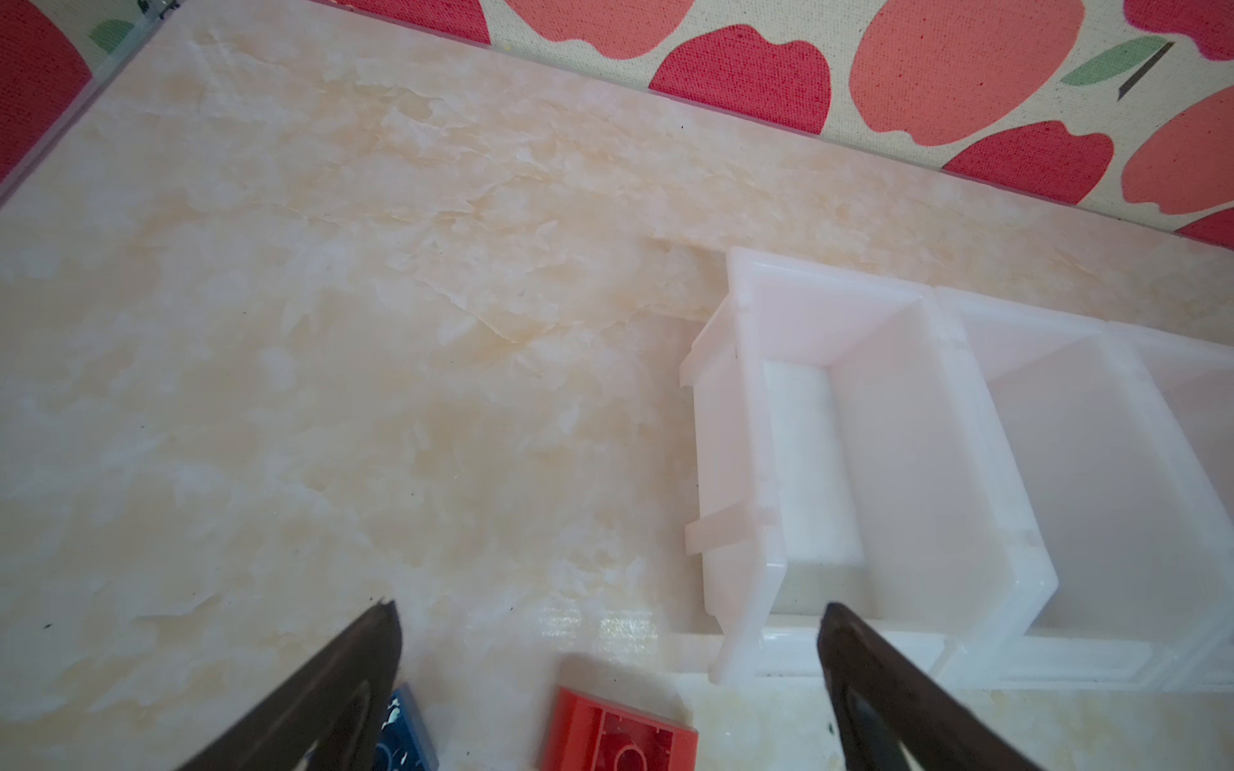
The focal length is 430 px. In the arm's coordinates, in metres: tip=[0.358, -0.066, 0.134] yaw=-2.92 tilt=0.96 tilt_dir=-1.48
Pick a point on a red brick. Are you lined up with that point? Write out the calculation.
Red brick: pixel (617, 734)
Where the gripper would land if lowered vertically: (552, 623)
Error right in the picture ≈ 0.028 m
Error up in the picture ≈ -0.038 m
Picture right, in the arm's axes = (cos(yaw), sin(yaw)) = (cos(-2.92), sin(-2.92)) = (-0.976, -0.220)
Picture up, in the arm's axes = (-sin(yaw), cos(yaw)) = (0.220, -0.976)
Move = error right × picture right + error up × picture up = 0.028 × (-0.976, -0.220) + (-0.038) × (0.220, -0.976) = (-0.036, 0.031) m
Goal = tip + move = (0.358, -0.066) + (-0.036, 0.031) = (0.322, -0.035) m
Distance to move = √((-0.036)² + 0.031²) = 0.048 m
Lined up (within 0.02 m)? 0.048 ≥ 0.02, so no
